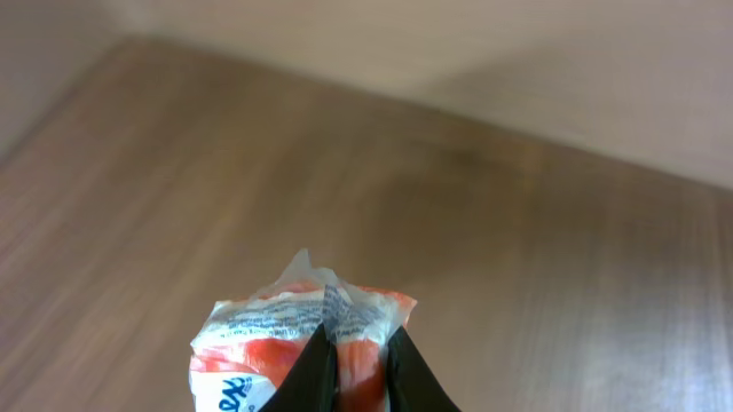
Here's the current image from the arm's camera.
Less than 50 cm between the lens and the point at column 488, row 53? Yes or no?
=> Yes.
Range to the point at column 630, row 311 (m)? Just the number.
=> 0.237
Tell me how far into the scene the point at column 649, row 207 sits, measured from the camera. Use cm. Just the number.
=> 27.4
